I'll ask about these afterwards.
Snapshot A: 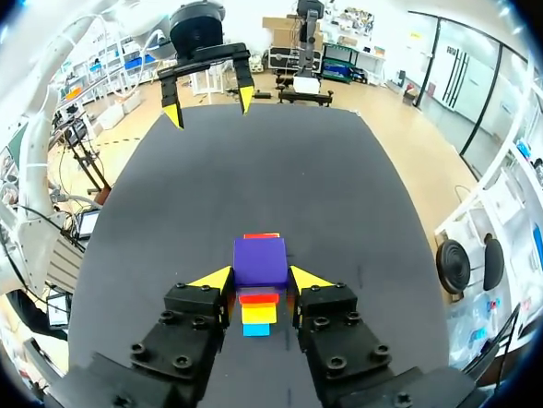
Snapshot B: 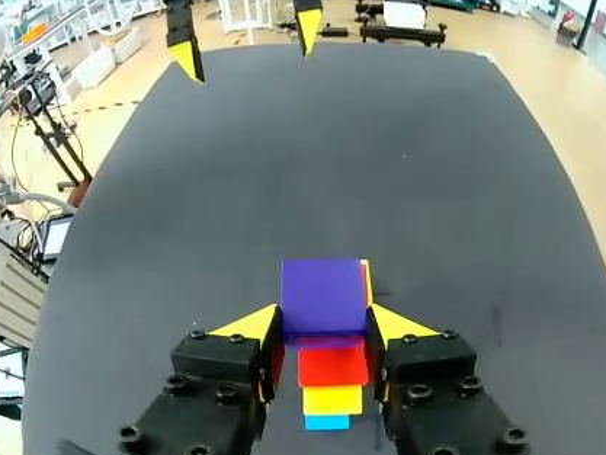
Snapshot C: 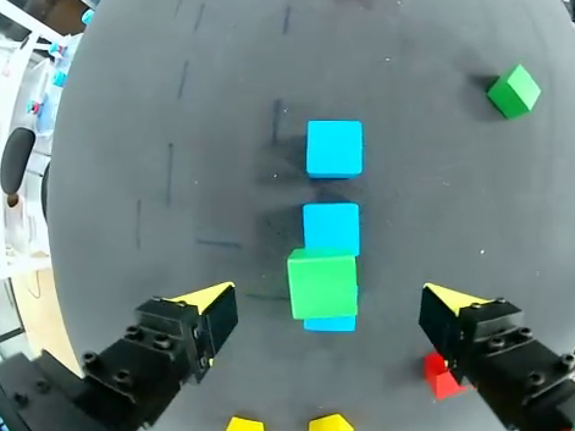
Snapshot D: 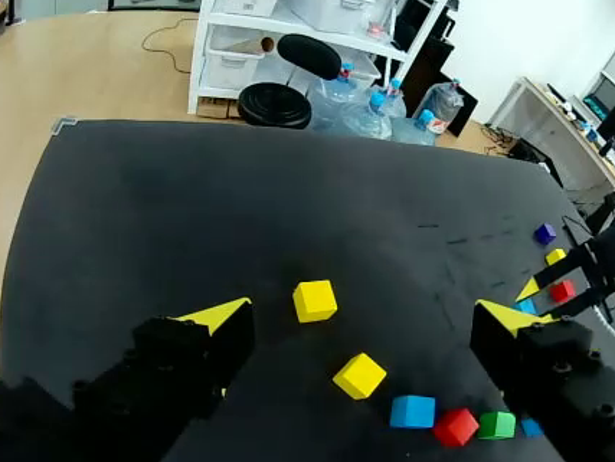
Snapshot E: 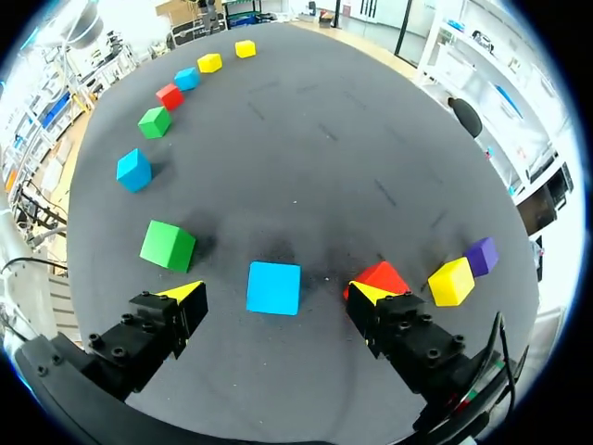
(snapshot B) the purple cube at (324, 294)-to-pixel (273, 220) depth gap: 20.5 cm.
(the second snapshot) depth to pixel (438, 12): 250.4 cm.
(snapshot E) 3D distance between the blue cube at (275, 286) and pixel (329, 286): 4.9 cm.
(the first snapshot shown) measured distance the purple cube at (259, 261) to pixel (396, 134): 265.8 cm.
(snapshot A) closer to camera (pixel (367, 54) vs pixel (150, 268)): Pixel (150, 268).
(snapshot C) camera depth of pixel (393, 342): 16.5 cm.
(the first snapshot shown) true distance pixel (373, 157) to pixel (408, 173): 161.3 cm.
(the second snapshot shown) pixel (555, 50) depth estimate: 210.9 cm.
